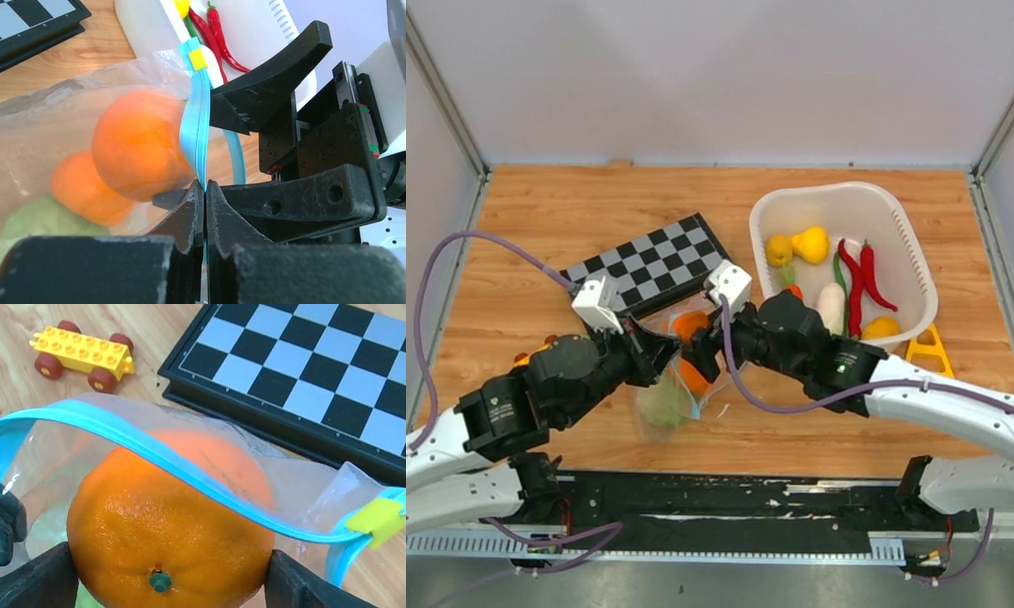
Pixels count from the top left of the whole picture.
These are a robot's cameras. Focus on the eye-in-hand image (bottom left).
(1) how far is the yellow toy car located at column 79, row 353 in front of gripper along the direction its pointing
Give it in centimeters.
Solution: Approximately 29.9 centimeters
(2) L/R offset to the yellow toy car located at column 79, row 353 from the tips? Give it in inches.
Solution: Left by 4.1 inches
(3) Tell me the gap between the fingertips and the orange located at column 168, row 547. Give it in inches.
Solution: Approximately 1.3 inches
